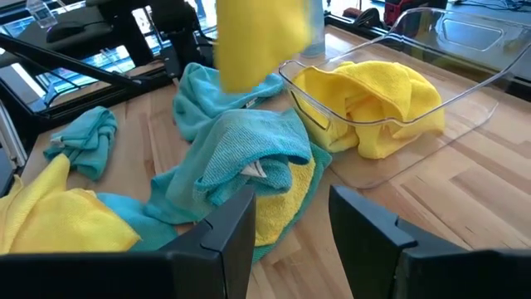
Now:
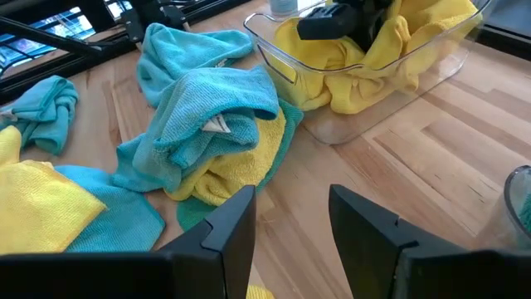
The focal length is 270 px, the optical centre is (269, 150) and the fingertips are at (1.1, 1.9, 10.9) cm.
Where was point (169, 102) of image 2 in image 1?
[206, 141]
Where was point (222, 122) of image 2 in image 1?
[259, 167]
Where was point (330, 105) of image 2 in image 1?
[357, 149]
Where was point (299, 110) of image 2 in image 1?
[327, 154]
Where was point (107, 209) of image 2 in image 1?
[141, 240]
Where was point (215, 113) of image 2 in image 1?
[254, 159]
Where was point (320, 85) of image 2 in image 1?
[346, 127]
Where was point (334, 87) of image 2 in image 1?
[362, 131]
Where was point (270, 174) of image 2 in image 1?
[298, 215]
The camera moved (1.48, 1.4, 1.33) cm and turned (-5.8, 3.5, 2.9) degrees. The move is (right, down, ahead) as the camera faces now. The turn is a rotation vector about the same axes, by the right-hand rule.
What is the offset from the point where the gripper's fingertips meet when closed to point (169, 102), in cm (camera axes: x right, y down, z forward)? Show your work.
In image 1: (206, 141)
Lens distortion: small
Corrected for the turn = (206, 141) rotated by (5.8, -3.5, -2.9) degrees = (187, 117)
Parallax in x = 187 - 169 = 18 px
Pixels from centre = 187 - 269 = -82 px
Depth = (focal length × move right - pixels from centre × move ahead) / parallax = (270 × 1.48 - (-82) × 1.33) / 18 = (399.6 - (-109.06)) / 18 = 508.66 / 18 = 28.3 cm
Right of the camera = (x - centre x) × depth / focal length = (169 - 269) × 28.3 / 270 = -10.5 cm
Down from the camera = (y - centre y) × depth / focal length = (102 - 150) × 28.3 / 270 = -5.0 cm
From the fingertips = (right, down, depth) - fingertips = (-10.5, -5.0, 28.3) - (1.1, 1.9, 10.9) = (-11.6, -6.9, 17.4) cm
Would closing now pinch that exact spot? no
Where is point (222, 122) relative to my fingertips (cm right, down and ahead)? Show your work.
In image 1: (259, 167)
Lens distortion: small
Corrected for the turn = (259, 167) rotated by (5.8, -3.5, -2.9) degrees = (243, 141)
Parallax in x = 243 - 222 = 21 px
Pixels from centre = 243 - 269 = -26 px
Depth = (focal length × move right - pixels from centre × move ahead) / parallax = (270 × 1.48 - (-26) × 1.33) / 21 = (399.6 - (-34.58)) / 21 = 434.18 / 21 = 20.7 cm
Right of the camera = (x - centre x) × depth / focal length = (222 - 269) × 20.7 / 270 = -3.6 cm
Down from the camera = (y - centre y) × depth / focal length = (122 - 150) × 20.7 / 270 = -2.1 cm
From the fingertips = (right, down, depth) - fingertips = (-3.6, -2.1, 20.7) - (1.1, 1.9, 10.9) = (-4.7, -4.0, 9.8) cm
Would closing now pinch that exact spot? no
